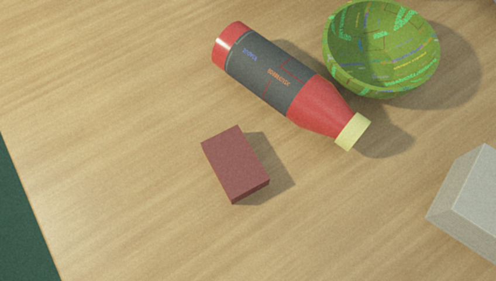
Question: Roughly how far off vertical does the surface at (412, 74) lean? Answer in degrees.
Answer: 38

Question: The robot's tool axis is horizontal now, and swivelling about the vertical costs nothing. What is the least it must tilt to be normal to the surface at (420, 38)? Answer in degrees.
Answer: 16

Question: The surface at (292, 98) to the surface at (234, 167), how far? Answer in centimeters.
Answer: 7

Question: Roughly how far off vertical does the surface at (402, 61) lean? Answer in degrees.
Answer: 49

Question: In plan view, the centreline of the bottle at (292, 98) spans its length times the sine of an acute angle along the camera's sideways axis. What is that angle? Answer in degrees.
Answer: 51

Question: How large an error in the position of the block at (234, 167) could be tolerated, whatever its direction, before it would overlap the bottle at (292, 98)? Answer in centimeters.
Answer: 3

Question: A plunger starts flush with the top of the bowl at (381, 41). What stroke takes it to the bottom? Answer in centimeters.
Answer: 3

